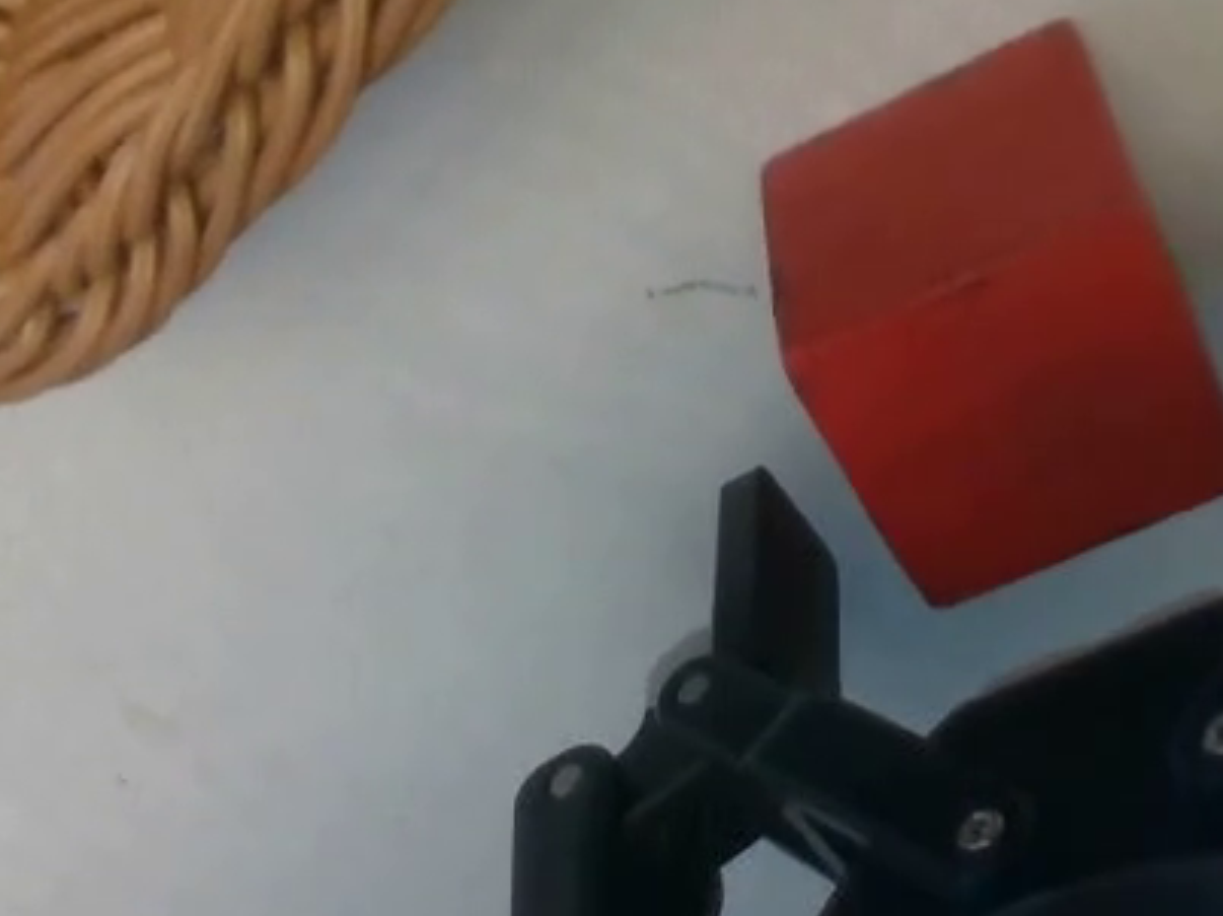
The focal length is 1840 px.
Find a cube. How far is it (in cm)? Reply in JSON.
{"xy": [996, 311], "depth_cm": 22.4}
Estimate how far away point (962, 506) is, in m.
0.24
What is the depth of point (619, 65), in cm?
25.3
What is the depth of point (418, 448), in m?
0.29
